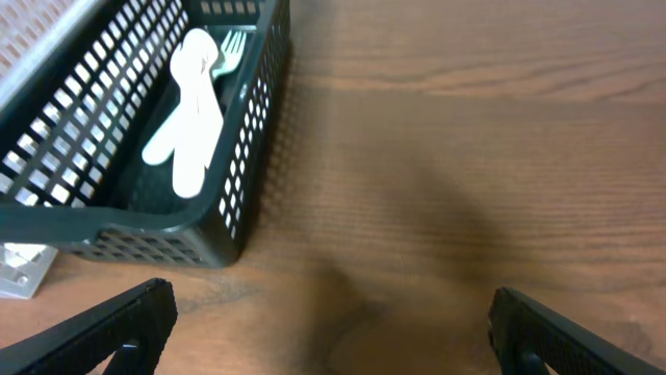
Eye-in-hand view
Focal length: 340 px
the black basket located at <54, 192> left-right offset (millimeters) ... left: 163
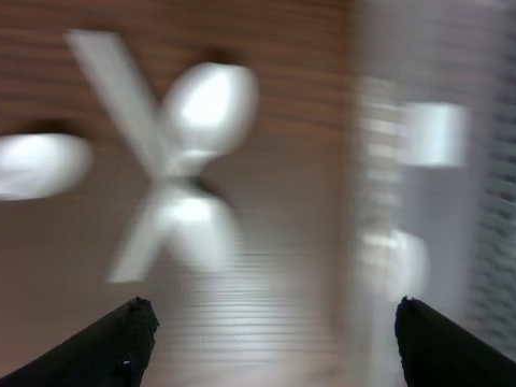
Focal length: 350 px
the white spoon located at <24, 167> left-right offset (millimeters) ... left: 153
